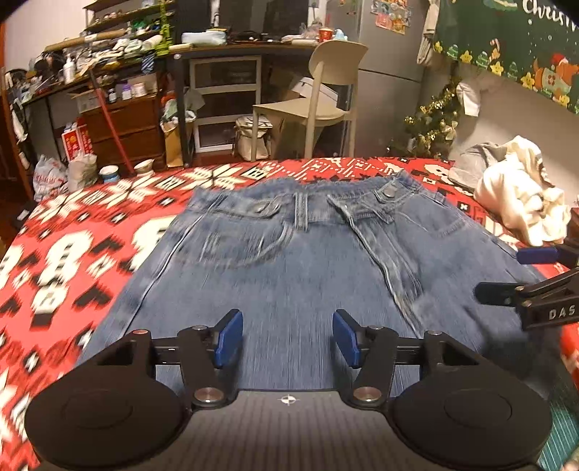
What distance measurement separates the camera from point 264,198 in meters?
0.32

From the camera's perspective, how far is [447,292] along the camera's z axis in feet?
0.71

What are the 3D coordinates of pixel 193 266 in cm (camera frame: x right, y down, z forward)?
(-8.5, 1.2, 23.0)

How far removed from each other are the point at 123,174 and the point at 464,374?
1784mm

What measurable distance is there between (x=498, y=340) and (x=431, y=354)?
177 millimetres

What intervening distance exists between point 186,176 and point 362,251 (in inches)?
11.19

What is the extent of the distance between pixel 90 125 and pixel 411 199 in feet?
5.73

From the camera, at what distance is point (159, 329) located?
0.18 m

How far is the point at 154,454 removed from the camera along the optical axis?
0.04m

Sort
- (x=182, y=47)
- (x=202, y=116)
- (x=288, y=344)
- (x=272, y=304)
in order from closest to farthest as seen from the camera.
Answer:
(x=288, y=344), (x=272, y=304), (x=182, y=47), (x=202, y=116)

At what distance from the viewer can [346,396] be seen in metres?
0.06

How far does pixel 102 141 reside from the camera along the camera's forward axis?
4.106ft

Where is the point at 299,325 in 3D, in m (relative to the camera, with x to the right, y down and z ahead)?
(0.008, 0.052, 0.193)

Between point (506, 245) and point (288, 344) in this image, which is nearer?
point (288, 344)

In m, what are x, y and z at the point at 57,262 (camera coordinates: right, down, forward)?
(-0.271, 0.011, 0.229)

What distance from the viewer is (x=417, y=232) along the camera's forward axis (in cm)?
28.4

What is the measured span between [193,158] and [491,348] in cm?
179.5

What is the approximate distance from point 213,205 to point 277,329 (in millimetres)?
175

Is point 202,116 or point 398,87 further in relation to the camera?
point 202,116

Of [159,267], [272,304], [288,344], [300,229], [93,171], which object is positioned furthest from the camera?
[93,171]

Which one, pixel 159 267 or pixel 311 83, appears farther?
pixel 311 83

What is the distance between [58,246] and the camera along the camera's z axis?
0.814ft

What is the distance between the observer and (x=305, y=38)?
1.28m
